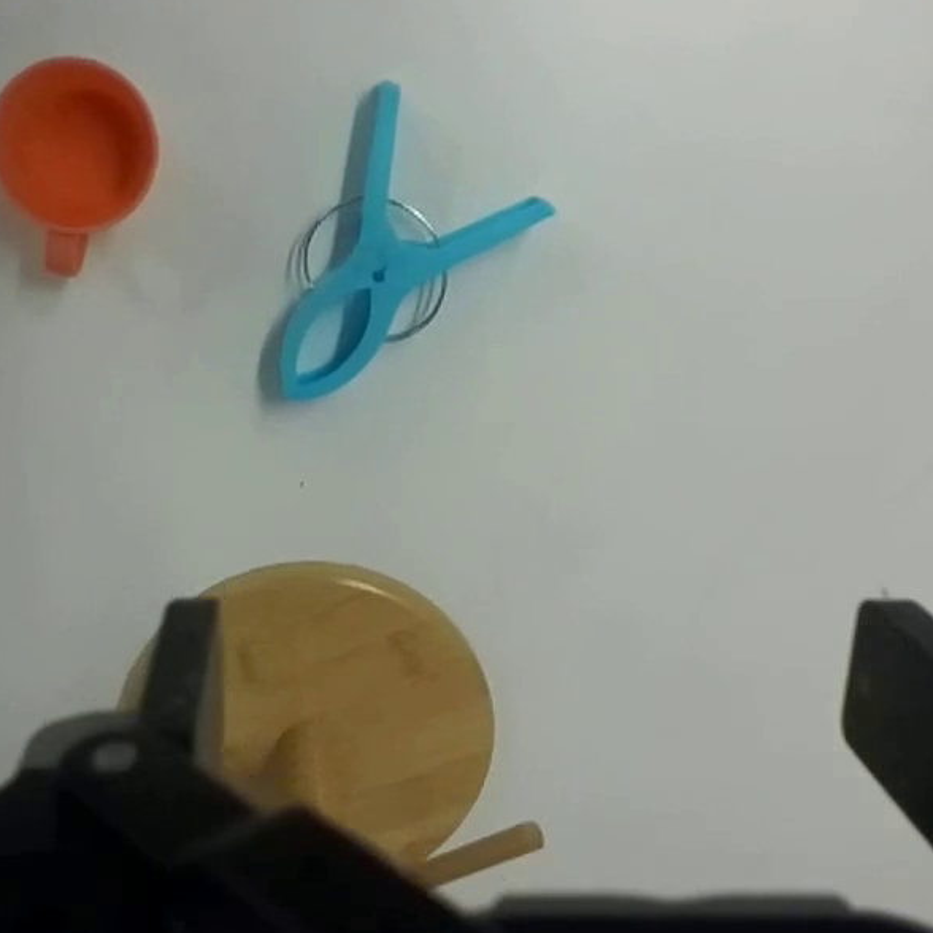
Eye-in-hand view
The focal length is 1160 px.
(1) Give me the depth of the blue peg. A rough figure will do.
Solution: 440 mm
(2) how wide would u say the red-orange cup is
A rough figure will do.
Solution: 60 mm
